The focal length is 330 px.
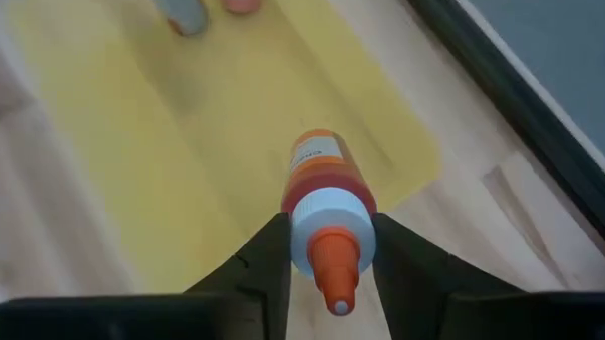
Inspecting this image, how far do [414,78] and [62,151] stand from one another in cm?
29.2

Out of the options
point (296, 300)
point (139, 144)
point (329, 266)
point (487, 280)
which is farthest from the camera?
point (139, 144)

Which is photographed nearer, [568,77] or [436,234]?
[436,234]

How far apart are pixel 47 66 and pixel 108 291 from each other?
195 mm

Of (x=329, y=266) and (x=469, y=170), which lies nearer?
(x=329, y=266)

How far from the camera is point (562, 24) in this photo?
0.280 metres

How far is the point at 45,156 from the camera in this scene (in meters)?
0.257

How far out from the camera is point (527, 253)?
243 mm

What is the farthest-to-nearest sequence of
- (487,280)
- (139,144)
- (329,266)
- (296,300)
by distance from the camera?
1. (139,144)
2. (296,300)
3. (329,266)
4. (487,280)

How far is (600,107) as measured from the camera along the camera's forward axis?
266 mm

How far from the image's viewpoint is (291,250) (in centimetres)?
9.5

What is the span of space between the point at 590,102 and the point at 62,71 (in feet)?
1.447

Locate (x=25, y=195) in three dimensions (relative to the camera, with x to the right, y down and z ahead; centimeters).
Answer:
(-21.8, 2.0, 25.1)

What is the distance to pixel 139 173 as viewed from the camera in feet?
0.833

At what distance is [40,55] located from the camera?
10.74 inches

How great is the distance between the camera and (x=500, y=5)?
0.283 m

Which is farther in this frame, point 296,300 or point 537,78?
point 537,78

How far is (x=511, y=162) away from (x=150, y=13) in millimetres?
325

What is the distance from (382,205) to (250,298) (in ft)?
0.678

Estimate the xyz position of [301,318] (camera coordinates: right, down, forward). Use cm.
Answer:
(-0.1, 10.7, 23.5)

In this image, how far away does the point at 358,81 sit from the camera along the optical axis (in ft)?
0.877

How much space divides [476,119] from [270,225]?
0.231 metres

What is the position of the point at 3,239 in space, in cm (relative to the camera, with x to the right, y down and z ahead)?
(-23.0, 5.3, 24.5)
